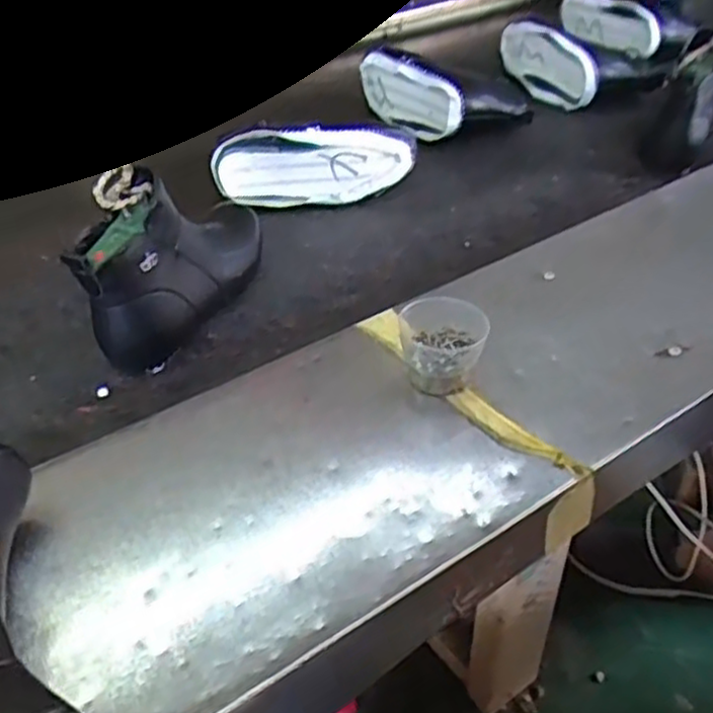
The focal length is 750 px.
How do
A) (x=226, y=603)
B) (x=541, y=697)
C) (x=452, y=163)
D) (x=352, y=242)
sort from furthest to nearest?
(x=541, y=697) → (x=452, y=163) → (x=352, y=242) → (x=226, y=603)

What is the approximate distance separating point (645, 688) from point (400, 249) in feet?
2.66

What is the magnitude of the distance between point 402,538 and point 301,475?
0.264 feet

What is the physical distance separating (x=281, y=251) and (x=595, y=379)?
1.161 ft

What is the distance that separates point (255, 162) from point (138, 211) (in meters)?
0.24

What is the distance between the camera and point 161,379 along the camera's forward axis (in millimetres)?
632

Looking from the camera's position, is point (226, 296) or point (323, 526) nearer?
point (323, 526)

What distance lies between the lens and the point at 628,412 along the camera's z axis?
0.53 meters

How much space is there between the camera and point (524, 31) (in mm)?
1093

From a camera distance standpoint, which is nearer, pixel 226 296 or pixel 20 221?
pixel 226 296

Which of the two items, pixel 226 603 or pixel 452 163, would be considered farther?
pixel 452 163

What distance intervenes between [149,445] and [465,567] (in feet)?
0.74

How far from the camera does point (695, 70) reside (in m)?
0.82

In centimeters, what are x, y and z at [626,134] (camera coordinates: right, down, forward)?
(36.9, -30.4, 102.3)

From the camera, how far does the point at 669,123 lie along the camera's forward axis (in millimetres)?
875

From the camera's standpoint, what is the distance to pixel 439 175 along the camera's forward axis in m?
0.91

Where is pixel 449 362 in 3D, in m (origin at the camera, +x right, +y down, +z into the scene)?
(0.066, 0.004, 0.534)

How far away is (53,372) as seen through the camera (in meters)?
0.65

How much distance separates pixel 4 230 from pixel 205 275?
325mm

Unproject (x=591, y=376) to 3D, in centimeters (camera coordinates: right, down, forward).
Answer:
(17.7, 1.5, 56.4)

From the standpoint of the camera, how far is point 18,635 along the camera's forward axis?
1.350ft

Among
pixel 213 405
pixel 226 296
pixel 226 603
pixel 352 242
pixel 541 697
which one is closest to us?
pixel 226 603

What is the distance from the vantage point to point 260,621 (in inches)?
16.36
